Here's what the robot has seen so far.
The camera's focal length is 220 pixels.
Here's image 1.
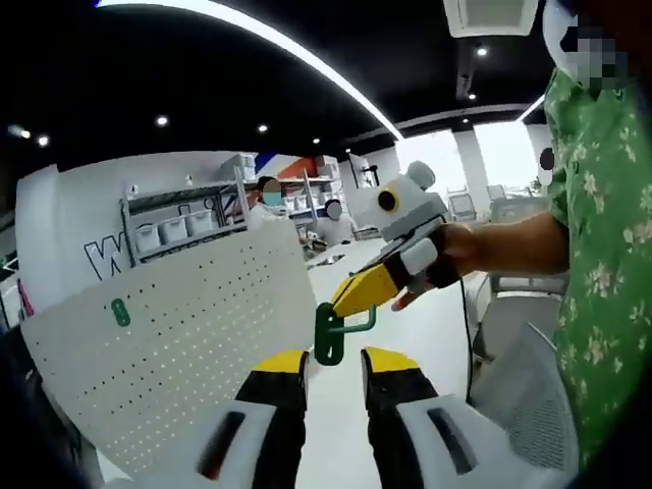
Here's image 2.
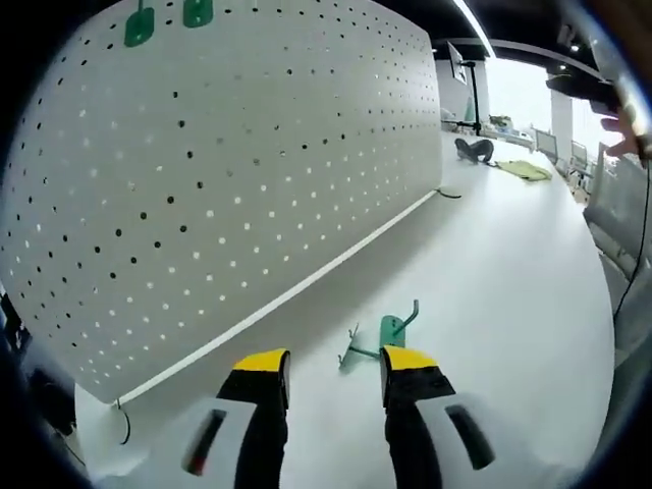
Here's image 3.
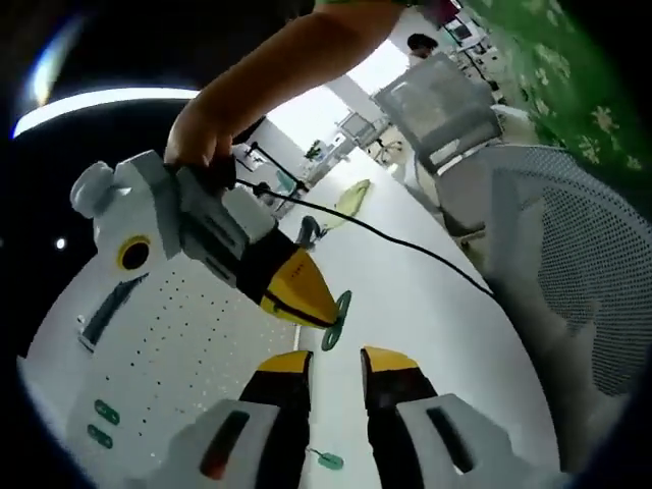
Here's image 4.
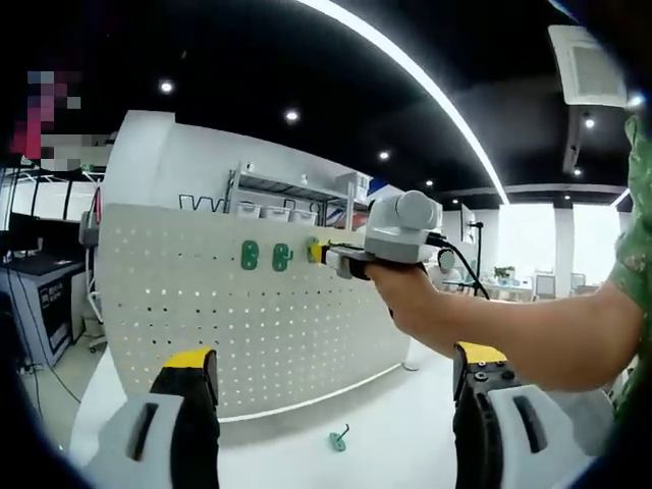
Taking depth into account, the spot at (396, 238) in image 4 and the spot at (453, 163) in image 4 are 14 feet apart.
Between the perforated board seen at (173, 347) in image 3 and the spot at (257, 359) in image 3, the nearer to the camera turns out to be the perforated board seen at (173, 347) in image 3.
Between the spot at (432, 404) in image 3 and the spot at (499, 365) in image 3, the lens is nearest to the spot at (432, 404) in image 3.
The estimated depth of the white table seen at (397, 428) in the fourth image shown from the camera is 1 foot.
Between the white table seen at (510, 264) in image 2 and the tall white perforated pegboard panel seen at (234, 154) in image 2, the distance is 1 foot.
